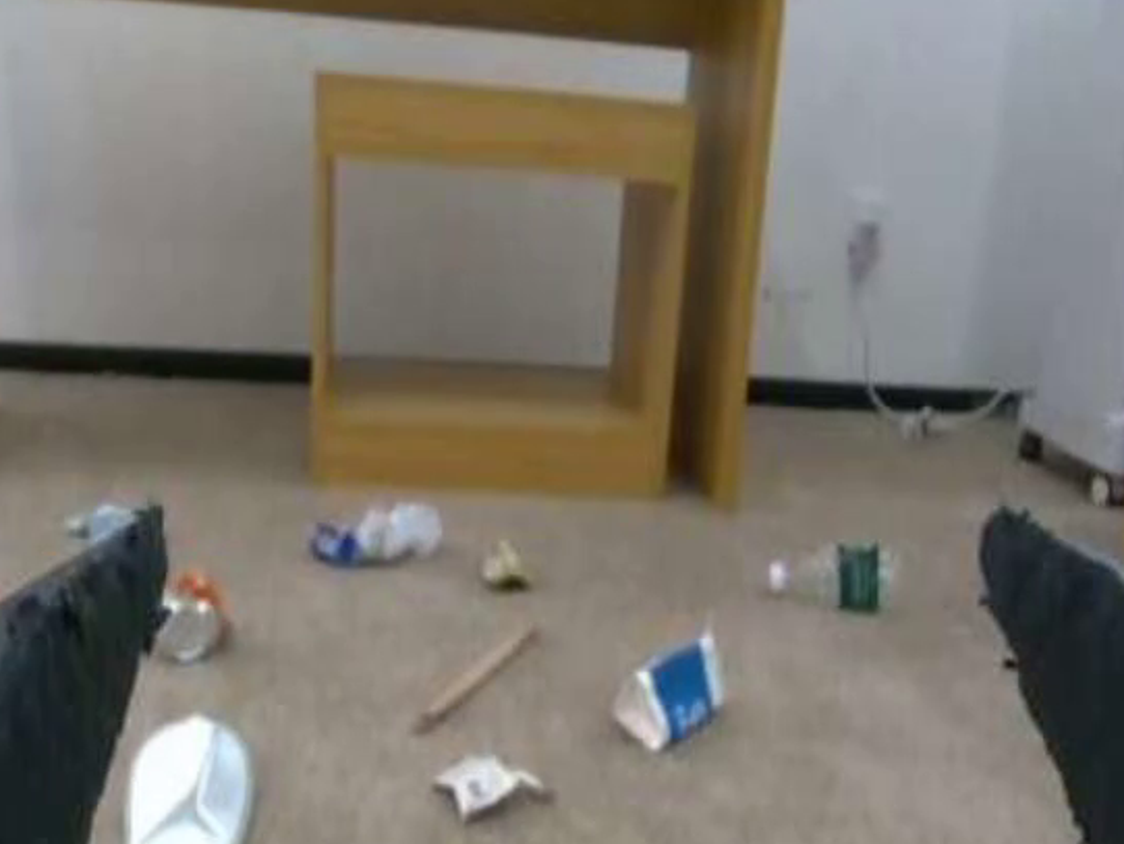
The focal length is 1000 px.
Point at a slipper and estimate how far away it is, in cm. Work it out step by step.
Position in the image: (195, 776)
Edges: (127, 820), (243, 841)
Size in the image = sqrt((243 - 127)^2 + (841 - 820)^2) = 118 px
Real size: about 9.7 cm
Depth = focal length * real size / size in the image = 1000 * 9.7 / 118 = 82.2 cm
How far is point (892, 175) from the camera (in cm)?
221.2
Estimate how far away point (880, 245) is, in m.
2.242
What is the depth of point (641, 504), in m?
1.640
